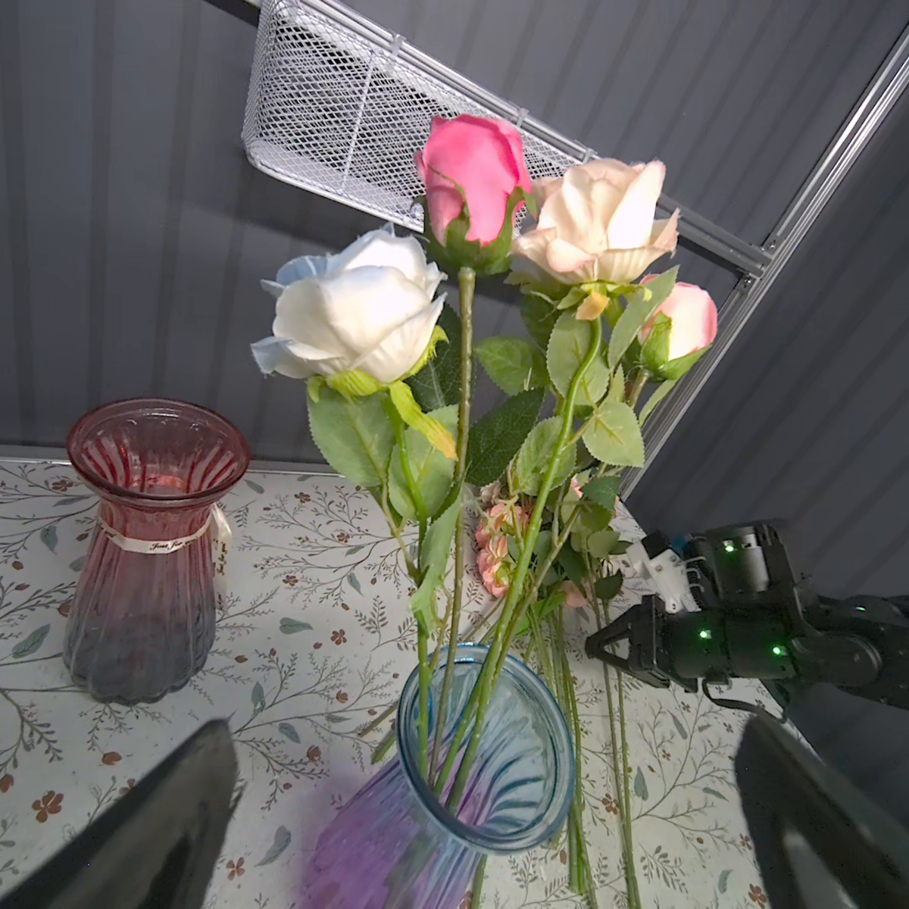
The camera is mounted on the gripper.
required lateral move for the pink vase at (160, 456): left
the pink rose at (473, 156) position wrt fingertips: left 0.003 m, up 0.097 m and forward 0.180 m
distance camera to the stem at (467, 273): 0.225 m
pre-approach fingertip alignment for the stem at (467, 273): left 0.005 m and up 0.054 m
